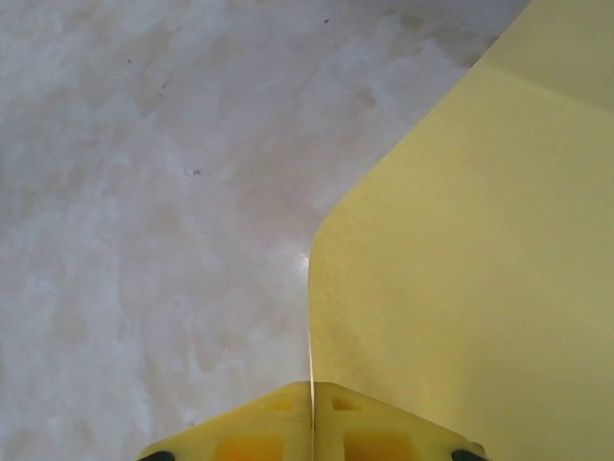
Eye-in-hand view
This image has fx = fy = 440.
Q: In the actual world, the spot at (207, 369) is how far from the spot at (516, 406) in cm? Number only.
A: 8.9
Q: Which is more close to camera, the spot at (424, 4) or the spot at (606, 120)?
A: spot at (606, 120)
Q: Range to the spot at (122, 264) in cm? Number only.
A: 16.8
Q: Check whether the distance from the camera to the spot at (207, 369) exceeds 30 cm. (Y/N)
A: N.
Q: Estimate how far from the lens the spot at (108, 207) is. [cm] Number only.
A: 18.5
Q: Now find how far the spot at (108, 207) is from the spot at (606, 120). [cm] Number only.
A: 18.0
